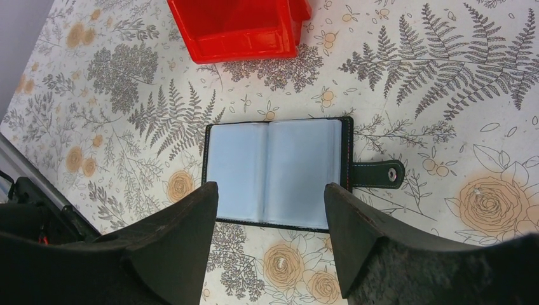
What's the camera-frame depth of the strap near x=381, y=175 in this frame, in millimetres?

Depth: 225 mm.

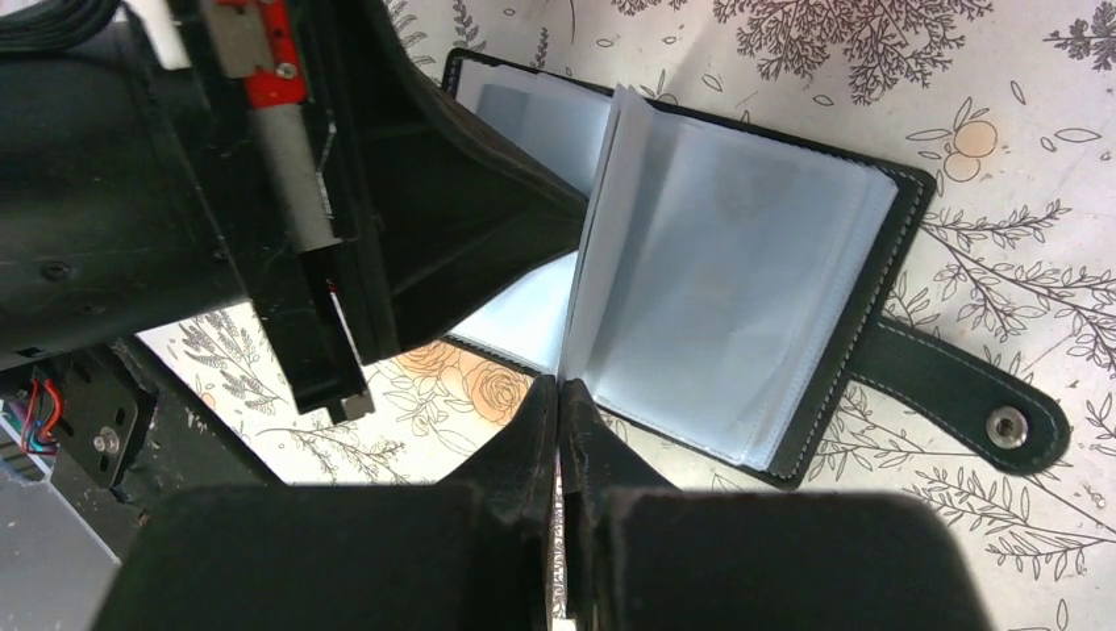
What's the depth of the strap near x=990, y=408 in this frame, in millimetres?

Depth: 151 mm.

